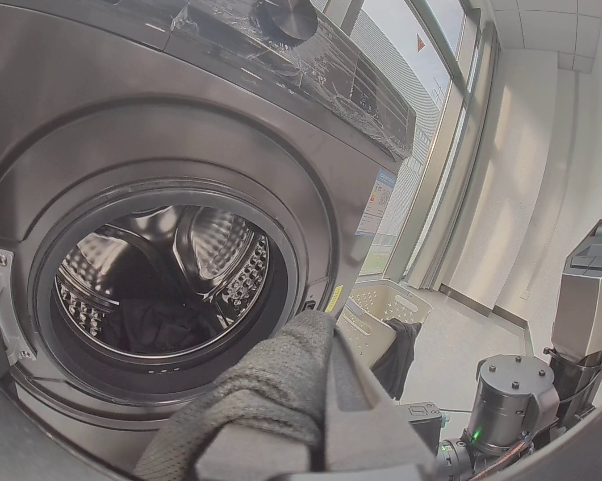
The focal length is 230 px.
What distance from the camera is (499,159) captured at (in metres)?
1.73

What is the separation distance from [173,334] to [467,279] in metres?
2.49

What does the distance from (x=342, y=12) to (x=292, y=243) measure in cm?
101.4

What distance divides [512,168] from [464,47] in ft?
4.17

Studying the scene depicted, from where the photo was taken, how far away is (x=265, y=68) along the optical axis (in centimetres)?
16.6

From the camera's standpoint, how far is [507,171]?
169.0cm

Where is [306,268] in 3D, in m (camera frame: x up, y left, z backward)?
(-0.041, -0.008, -0.343)

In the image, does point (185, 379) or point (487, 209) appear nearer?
point (185, 379)

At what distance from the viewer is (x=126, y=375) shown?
270 mm

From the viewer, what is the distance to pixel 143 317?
396 millimetres

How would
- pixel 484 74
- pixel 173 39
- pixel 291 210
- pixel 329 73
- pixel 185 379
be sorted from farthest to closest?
pixel 484 74, pixel 185 379, pixel 291 210, pixel 329 73, pixel 173 39

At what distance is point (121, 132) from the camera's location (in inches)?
5.40

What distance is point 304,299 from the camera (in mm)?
371

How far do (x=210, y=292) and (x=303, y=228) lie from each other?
0.42 metres

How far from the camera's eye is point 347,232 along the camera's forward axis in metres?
0.35

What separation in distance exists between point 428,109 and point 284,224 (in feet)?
6.27

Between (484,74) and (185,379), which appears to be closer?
(185,379)

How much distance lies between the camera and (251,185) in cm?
23.1

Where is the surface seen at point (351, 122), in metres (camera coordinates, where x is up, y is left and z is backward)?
(0.142, -0.061, -0.252)

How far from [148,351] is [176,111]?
38.9 cm

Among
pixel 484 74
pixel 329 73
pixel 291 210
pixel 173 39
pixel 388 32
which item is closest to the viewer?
pixel 173 39

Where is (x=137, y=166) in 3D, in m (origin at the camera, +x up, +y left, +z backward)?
(0.055, 0.134, -0.159)

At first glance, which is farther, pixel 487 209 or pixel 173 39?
pixel 487 209
